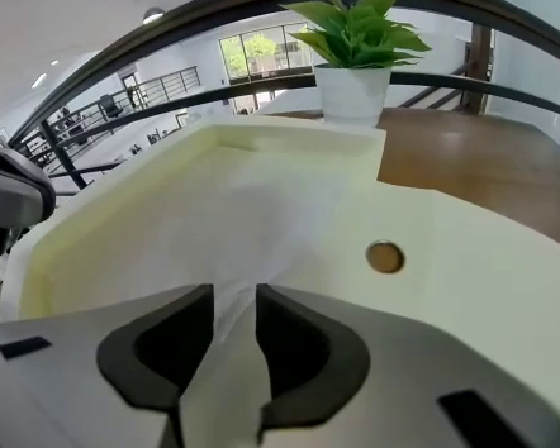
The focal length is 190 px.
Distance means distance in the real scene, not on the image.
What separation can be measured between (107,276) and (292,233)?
157mm

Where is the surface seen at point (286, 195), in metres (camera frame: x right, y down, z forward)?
(0.007, -0.027, 0.182)

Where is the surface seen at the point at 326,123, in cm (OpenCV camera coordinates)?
(5.0, -9.8, 17.8)

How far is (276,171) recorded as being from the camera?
0.665ft

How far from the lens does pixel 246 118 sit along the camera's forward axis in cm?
21.0

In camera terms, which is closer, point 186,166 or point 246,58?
point 186,166

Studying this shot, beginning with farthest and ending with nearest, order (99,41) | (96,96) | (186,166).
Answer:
(96,96)
(99,41)
(186,166)

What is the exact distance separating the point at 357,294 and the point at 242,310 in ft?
0.240

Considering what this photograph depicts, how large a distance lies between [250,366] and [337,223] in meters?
0.119

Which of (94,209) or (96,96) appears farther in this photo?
(96,96)

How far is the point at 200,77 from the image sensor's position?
426.1cm

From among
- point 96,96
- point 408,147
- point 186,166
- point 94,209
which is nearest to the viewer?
point 94,209

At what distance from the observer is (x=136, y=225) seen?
13.7 centimetres

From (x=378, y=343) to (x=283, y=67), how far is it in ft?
19.372

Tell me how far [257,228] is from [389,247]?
101 millimetres

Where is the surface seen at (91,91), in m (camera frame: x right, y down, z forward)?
(-5.119, -3.647, 2.901)

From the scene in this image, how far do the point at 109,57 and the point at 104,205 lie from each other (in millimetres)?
538

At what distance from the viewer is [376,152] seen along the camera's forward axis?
0.166m

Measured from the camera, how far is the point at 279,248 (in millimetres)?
148

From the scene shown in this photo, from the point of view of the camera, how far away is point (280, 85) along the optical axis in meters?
0.392

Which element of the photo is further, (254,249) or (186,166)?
(186,166)

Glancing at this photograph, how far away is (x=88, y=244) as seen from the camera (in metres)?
0.117

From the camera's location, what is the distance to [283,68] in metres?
4.252
